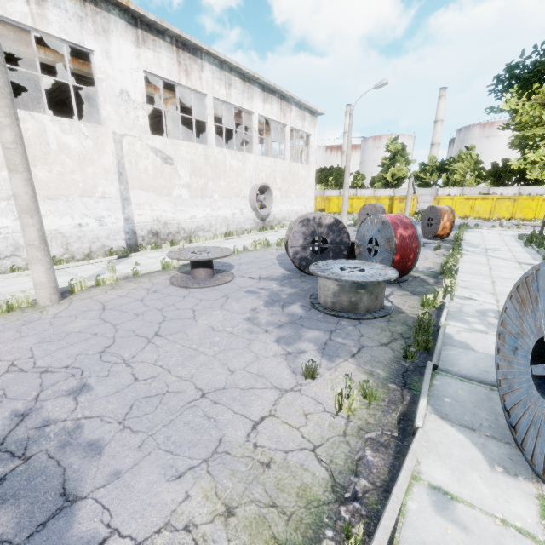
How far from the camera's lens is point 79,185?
35.4 feet

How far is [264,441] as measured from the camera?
3.02m

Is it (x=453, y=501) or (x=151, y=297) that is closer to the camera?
(x=453, y=501)

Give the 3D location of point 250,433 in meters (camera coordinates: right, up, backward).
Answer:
(-0.25, -1.85, -3.12)

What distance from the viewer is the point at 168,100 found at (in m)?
16.3

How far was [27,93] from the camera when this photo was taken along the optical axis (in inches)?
796

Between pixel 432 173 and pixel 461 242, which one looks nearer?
pixel 461 242

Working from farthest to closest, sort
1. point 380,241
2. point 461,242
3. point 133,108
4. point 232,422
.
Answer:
1. point 461,242
2. point 133,108
3. point 380,241
4. point 232,422

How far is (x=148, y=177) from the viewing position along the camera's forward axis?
13.0 m

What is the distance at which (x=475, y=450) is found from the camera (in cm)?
291

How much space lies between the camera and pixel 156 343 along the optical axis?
16.5 ft

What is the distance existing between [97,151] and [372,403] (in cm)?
1316

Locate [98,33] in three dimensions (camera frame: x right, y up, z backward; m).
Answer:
(-6.73, 9.23, -10.53)

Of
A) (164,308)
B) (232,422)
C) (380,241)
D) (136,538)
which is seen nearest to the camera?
(136,538)

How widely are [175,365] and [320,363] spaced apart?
2.33m

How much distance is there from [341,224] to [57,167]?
1058 cm

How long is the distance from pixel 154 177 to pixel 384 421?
13.8m

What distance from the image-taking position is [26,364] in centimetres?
441

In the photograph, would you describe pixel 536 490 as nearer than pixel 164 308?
Yes

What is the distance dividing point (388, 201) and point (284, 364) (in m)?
36.4

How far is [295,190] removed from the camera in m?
23.9

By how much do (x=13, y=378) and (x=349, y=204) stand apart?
39452 millimetres

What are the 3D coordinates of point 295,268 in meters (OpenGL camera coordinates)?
(0.85, 0.14, -10.23)
